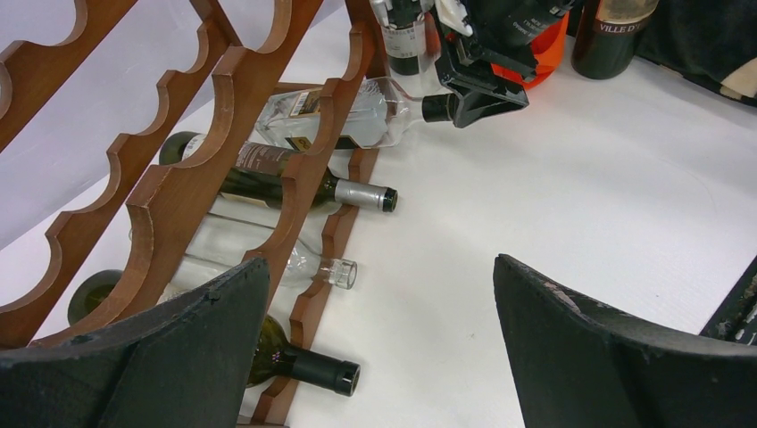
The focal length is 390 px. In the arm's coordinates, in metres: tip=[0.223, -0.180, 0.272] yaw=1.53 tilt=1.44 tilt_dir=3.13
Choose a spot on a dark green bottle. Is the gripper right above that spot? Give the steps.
Dark green bottle: at (269, 174)
Going straight down, the gripper lands at: (437, 376)
Offset right in the image ≈ -0.168 m
Offset up in the image ≈ 0.208 m
Image right, in the arm's axes = (cos(yaw), sin(yaw)) = (cos(1.53), sin(1.53)) = (0.041, 0.999)
Image up, in the arm's axes = (-sin(yaw), cos(yaw)) = (-0.999, 0.041)
Move = offset right · image right + offset up · image up = -0.168 · (0.041, 0.999) + 0.208 · (-0.999, 0.041) = (-0.215, -0.159) m
New position = tip + move = (0.223, -0.180) + (-0.215, -0.159) = (0.008, -0.339) m
Length of the move = √((-0.215)² + (-0.159)²) = 0.267 m
Lined up (within 0.02 m)? 0.267 ≥ 0.02, so no
